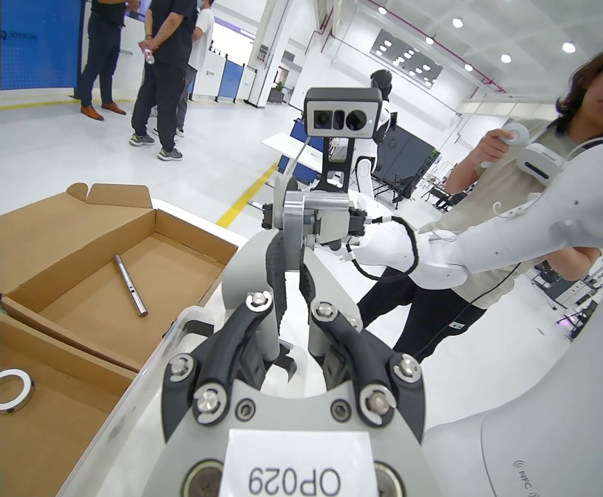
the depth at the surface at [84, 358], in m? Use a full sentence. Measured from the camera, the surface at [84, 358] is 0.245 meters away.
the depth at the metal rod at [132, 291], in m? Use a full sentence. Measured from the camera, the metal rod at [132, 291] is 0.392 meters away.
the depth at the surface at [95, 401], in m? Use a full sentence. Measured from the camera, the surface at [95, 401] is 0.264 meters away.
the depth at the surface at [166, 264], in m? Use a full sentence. Measured from the camera, the surface at [166, 264] is 0.481 meters away.
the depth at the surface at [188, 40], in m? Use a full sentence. Measured from the camera, the surface at [188, 40] is 1.689 meters away.
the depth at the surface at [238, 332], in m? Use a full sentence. Measured from the camera, the surface at [238, 332] is 0.079 meters away.
